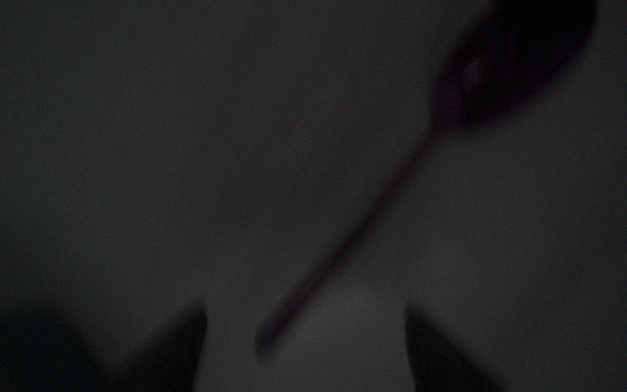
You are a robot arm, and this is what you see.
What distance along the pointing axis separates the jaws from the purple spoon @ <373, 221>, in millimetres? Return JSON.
{"answer_mm": 36}

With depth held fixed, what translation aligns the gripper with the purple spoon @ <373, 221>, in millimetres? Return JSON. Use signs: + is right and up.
{"right_mm": 36, "up_mm": 25}

